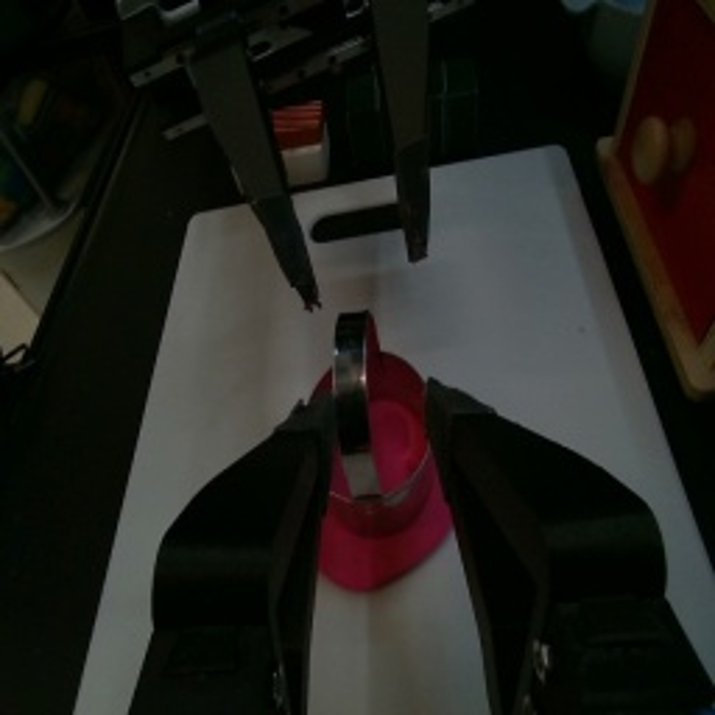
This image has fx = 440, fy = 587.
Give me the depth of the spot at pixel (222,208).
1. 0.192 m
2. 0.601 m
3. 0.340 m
3
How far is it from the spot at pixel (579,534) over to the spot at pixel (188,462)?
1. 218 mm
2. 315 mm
1
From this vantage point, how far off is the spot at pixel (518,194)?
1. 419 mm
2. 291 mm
2
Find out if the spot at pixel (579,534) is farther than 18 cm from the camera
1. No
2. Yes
1
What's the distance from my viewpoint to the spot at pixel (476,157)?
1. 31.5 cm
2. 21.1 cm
1
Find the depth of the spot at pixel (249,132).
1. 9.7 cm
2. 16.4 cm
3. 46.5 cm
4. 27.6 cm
2
